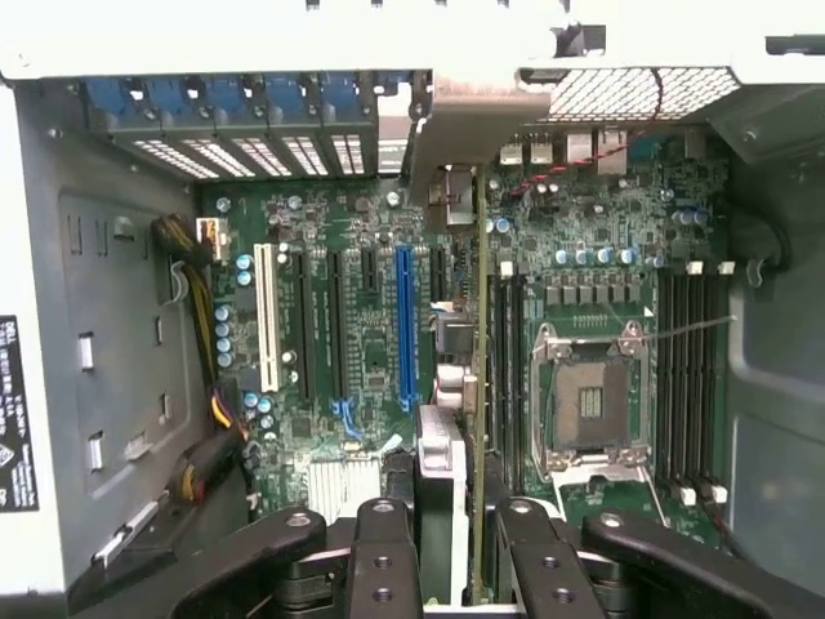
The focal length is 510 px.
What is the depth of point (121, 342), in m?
0.211
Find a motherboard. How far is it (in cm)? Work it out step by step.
Location: (348, 286)
Edge pixels: (215, 321), (723, 342)
Span in the image = √((723 − 215)² + (342 − 321)²) = 508 px
Physical span ≈ 31.7 cm
Depth = focal length × physical span ÷ span in the image = 510 × 31.7 ÷ 508 = 31.8 cm
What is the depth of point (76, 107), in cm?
18.3
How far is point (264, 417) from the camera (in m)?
0.308
